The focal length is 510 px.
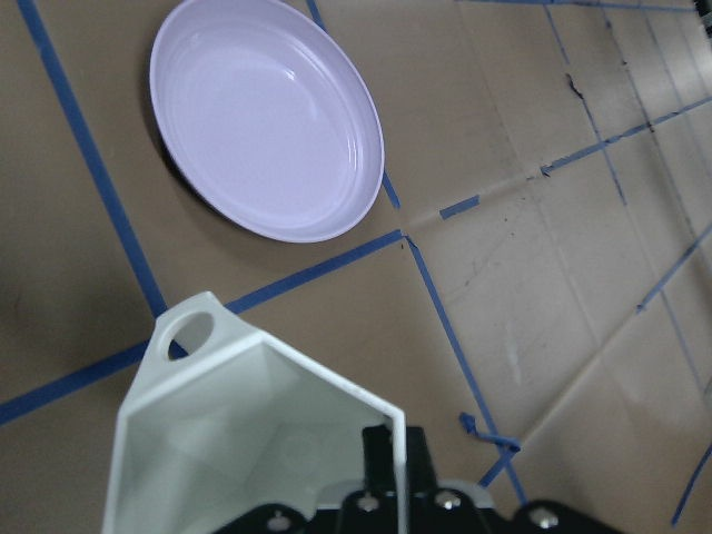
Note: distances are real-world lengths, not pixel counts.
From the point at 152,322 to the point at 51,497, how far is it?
10.6cm

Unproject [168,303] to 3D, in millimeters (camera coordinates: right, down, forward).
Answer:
(-123, 24, 329)

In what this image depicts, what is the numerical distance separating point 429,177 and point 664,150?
69.8 cm

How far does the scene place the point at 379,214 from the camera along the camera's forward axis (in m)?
0.466

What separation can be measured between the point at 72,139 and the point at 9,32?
7.1 cm

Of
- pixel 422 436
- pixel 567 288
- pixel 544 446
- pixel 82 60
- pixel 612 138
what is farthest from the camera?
pixel 612 138

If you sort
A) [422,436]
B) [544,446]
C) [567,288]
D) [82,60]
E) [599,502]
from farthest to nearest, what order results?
1. [567,288]
2. [599,502]
3. [544,446]
4. [82,60]
5. [422,436]

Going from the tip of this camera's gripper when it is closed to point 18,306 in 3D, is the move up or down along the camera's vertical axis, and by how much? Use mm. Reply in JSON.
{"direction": "up", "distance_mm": 37}

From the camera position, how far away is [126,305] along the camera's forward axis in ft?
1.026

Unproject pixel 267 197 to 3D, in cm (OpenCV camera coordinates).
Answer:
(-7.0, -5.2, 38.5)

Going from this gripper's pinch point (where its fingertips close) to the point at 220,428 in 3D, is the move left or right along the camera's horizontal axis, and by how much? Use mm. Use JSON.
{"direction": "left", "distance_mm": 63}

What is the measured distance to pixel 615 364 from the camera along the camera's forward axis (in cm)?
67.1

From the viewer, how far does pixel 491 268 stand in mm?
551

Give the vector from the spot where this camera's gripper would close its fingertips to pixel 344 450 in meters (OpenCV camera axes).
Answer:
(-0.018, 0.007, 0.023)

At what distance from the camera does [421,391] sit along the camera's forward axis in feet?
1.467

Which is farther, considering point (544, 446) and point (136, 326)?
point (544, 446)

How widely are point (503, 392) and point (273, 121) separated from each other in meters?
0.339

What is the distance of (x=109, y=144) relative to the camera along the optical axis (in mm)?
327

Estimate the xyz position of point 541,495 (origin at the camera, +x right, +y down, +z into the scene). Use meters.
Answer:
(0.181, 0.230, 0.515)

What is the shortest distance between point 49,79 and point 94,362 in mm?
175

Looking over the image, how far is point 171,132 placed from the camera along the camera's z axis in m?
0.342

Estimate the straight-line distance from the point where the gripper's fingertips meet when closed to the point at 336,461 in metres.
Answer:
0.036

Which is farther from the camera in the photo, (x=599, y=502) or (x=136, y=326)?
(x=599, y=502)

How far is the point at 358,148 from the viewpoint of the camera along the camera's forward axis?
45.1 centimetres

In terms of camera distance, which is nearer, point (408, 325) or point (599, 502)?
point (408, 325)

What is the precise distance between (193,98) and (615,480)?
24.03 inches

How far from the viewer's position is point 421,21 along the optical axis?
0.575 m
